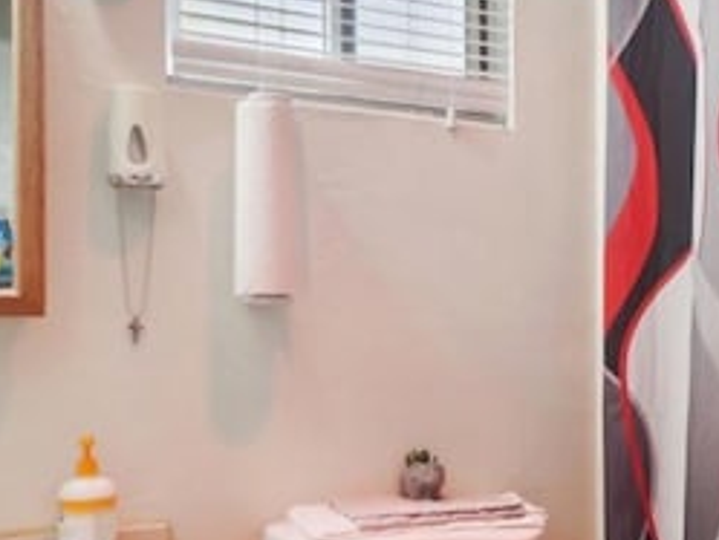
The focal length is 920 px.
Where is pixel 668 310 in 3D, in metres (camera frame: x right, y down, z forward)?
(0.50, 0.06, 1.43)

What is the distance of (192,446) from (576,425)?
67cm

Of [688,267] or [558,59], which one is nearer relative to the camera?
[688,267]

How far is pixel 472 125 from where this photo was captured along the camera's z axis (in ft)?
5.39

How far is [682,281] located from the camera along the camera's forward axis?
4.60ft

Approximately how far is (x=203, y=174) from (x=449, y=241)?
1.32 feet

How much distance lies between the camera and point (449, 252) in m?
1.60

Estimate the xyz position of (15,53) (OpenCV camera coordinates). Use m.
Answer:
(-0.43, -0.27, 1.38)

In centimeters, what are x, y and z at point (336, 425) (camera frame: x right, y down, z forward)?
(-3, 26, 153)

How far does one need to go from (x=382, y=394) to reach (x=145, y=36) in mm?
638

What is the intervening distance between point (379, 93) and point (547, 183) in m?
0.33

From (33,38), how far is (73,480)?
0.59 metres

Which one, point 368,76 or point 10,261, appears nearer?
point 10,261

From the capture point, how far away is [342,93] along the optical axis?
1.61 metres

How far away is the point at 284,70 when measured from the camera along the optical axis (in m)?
1.58

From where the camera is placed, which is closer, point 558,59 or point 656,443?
point 656,443

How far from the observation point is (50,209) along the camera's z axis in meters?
1.44

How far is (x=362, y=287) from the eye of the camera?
1558mm

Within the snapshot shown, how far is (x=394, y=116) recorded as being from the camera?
1601mm

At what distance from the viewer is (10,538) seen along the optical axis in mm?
1366

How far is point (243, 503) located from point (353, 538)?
232mm
